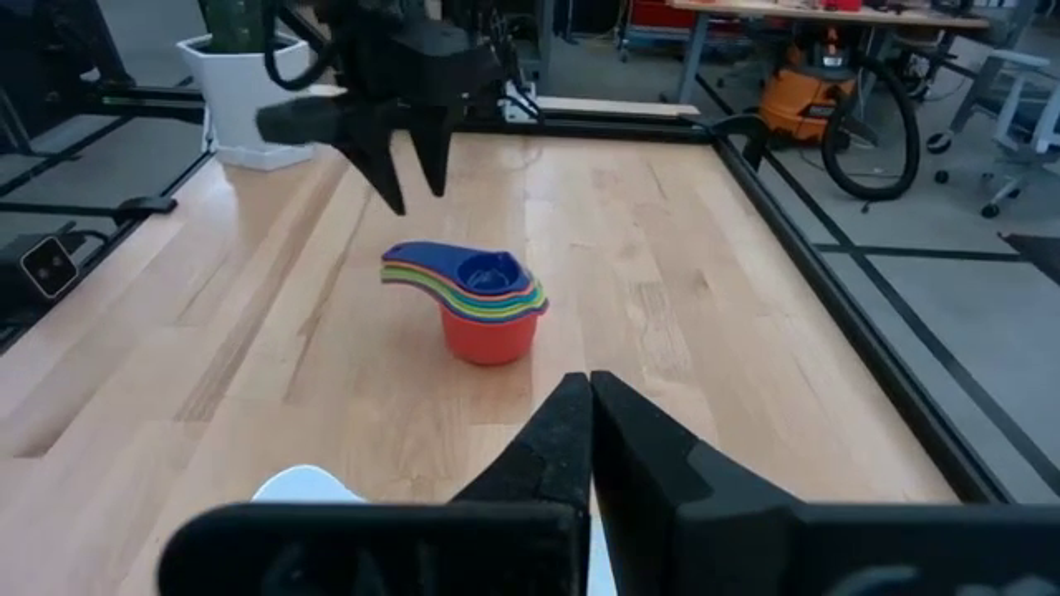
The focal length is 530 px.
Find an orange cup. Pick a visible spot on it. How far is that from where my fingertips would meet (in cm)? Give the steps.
Where the fingertips would meet: at (582, 389), depth ~ 10.9 cm
Orange cup: at (491, 345), depth ~ 41.9 cm
Forward = object depth - fingertip depth = 41.9 - 10.9 = 31.0 cm
Right of the fingertips ~ -4.2 cm
Down from the fingertips ~ 1.8 cm
Straight-line distance = sqrt(forward**2 + right**2 + down**2) = sqrt(31.0**2 + (-4.2)**2 + 1.8**2) = 31.3 cm
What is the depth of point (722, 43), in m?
3.709
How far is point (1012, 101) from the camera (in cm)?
254.4
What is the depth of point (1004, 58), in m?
2.666
